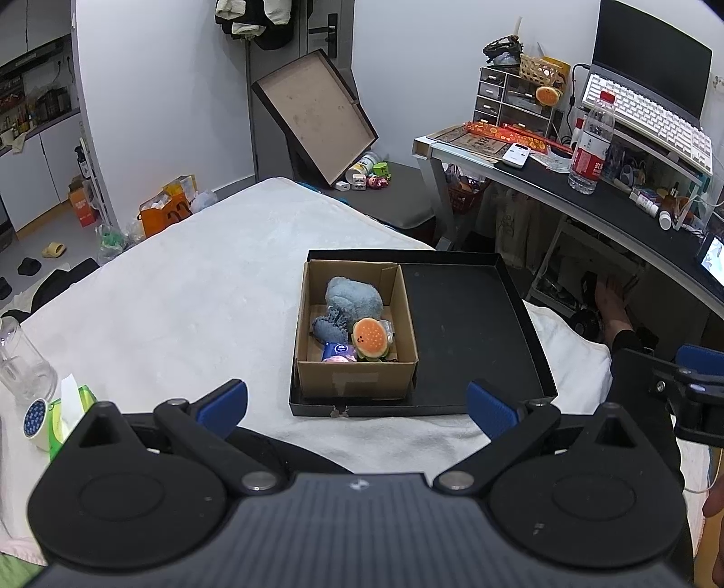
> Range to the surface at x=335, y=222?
about 824mm
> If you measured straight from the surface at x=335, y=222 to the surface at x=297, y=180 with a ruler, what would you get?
about 327mm
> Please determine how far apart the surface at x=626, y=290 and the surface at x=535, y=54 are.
about 733mm
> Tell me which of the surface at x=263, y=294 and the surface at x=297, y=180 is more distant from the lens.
the surface at x=297, y=180
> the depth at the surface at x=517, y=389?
about 499mm
